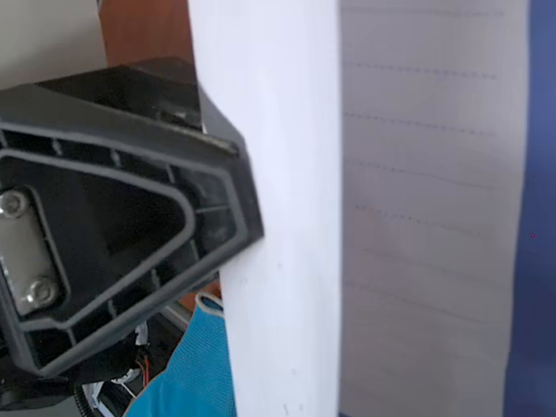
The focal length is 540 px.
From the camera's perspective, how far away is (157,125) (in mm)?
111

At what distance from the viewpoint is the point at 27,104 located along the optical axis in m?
0.13

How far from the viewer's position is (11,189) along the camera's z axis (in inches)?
5.23

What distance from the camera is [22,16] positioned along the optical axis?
15.7 centimetres

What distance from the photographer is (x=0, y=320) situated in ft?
0.48

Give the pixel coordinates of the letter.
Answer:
(424,183)

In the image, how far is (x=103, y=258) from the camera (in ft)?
0.46

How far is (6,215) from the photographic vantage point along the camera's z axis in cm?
13.2

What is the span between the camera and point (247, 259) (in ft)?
0.37
